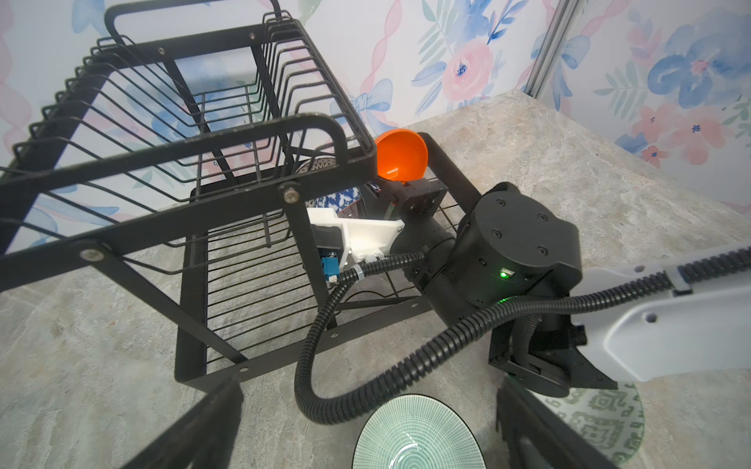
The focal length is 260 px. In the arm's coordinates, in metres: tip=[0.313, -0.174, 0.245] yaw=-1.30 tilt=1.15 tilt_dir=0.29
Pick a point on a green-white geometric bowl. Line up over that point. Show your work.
Green-white geometric bowl: pixel (415, 434)
Spot straight below the gripper: (374, 442)
Offset right in the picture ≈ 0.043 m
Offset up in the picture ≈ 0.008 m
Picture right, in the arm's axes = (cos(yaw), sin(yaw)) = (cos(-1.30), sin(-1.30)) = (0.267, -0.964)
Picture up, in the arm's axes = (-sin(yaw), cos(yaw)) = (0.964, 0.267)
Move = offset right · picture right + offset up · picture up = 0.043 · (0.267, -0.964) + 0.008 · (0.964, 0.267) = (0.019, -0.039) m
Target = tip + move = (0.313, -0.174) + (0.019, -0.039) = (0.332, -0.213) m
Length of the move = √(0.019² + (-0.039)²) = 0.043 m
Already lined up (within 0.02 m)? 0.043 ≥ 0.02, so no
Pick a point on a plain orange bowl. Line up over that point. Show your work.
Plain orange bowl: pixel (403, 149)
Spot straight below the gripper: (374, 442)
Offset right in the picture ≈ 0.056 m
Offset up in the picture ≈ 0.361 m
Picture right, in the arm's axes = (cos(yaw), sin(yaw)) = (cos(-1.30), sin(-1.30)) = (0.267, -0.964)
Picture up, in the arm's axes = (-sin(yaw), cos(yaw)) = (0.964, 0.267)
Move = offset right · picture right + offset up · picture up = 0.056 · (0.267, -0.964) + 0.361 · (0.964, 0.267) = (0.363, 0.042) m
Target = tip + move = (0.313, -0.174) + (0.363, 0.042) = (0.676, -0.132) m
Length of the move = √(0.363² + 0.042²) = 0.365 m
Already lined up (within 0.02 m)? 0.365 ≥ 0.02, so no
